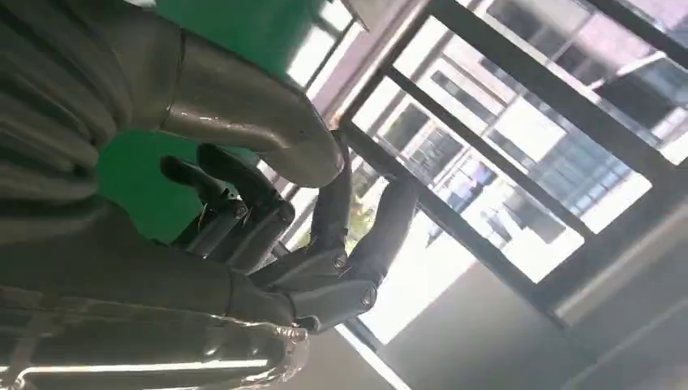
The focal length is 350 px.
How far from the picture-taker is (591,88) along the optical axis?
252.8cm

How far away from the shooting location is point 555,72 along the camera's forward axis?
2.581 m

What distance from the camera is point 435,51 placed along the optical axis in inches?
110.72
